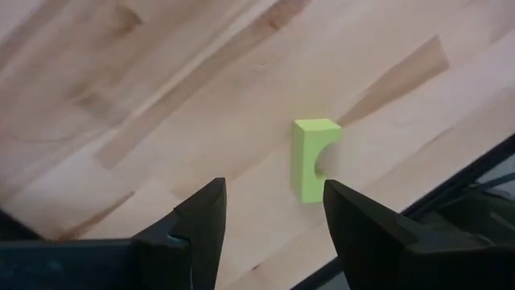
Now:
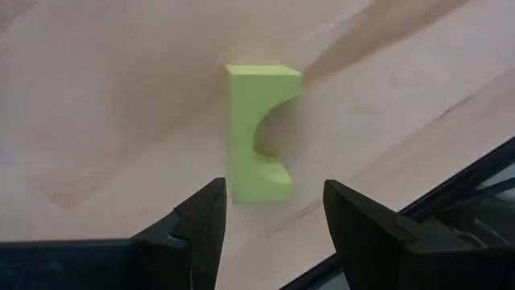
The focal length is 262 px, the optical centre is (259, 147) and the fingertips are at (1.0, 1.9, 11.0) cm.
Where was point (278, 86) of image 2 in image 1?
[329, 136]
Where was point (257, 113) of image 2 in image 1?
[318, 151]
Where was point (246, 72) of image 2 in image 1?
[310, 128]
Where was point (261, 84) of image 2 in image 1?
[320, 135]
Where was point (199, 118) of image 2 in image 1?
[276, 151]
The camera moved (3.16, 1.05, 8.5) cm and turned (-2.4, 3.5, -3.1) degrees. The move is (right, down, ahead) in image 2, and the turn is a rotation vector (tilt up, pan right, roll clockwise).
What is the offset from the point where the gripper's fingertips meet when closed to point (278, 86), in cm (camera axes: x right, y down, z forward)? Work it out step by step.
In image 1: (329, 136)
Lens distortion: small
Without the rotation = (329, 136) rotated by (2.4, -3.5, 3.1) degrees = (313, 129)
Shift in y = 129 - 86 = 43 px
Pixels from centre = 129 - 147 = -18 px
Depth = (focal length × move down - pixels from centre × move ahead) / shift = (262 × 1.05 - (-18) × 8.5) / 43 = (275.1 - (-153)) / 43 = 428.1 / 43 = 10.0 cm
Right of the camera = (x - centre x) × depth / focal length = (278 - 259) × 10.0 / 262 = 0.7 cm
Down from the camera = (y - centre y) × depth / focal length = (86 - 147) × 10.0 / 262 = -2.3 cm
From the fingertips = (right, down, depth) - fingertips = (0.7, -2.3, 10.0) - (1.0, 1.9, 11.0) = (-0.3, -4.2, -1.0) cm
Would the fingertips close on that exact spot? no
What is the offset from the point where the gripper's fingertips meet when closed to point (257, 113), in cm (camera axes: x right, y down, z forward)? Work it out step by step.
In image 1: (318, 151)
Lens distortion: small
Without the rotation = (318, 151) rotated by (2.4, -3.5, 3.1) degrees = (301, 143)
Shift in x = 301 - 257 = 44 px
Pixels from centre = 301 - 259 = 42 px
Depth = (focal length × move right - pixels from centre × move ahead) / shift = (262 × 3.16 - 42 × 8.5) / 44 = (827.92 - 357) / 44 = 470.92 / 44 = 10.7 cm
Right of the camera = (x - centre x) × depth / focal length = (257 - 259) × 10.7 / 262 = -0.1 cm
Down from the camera = (y - centre y) × depth / focal length = (113 - 147) × 10.7 / 262 = -1.4 cm
From the fingertips = (right, down, depth) - fingertips = (-0.1, -1.4, 10.7) - (1.0, 1.9, 11.0) = (-1.1, -3.3, -0.3) cm
Would the fingertips close on that exact spot? no
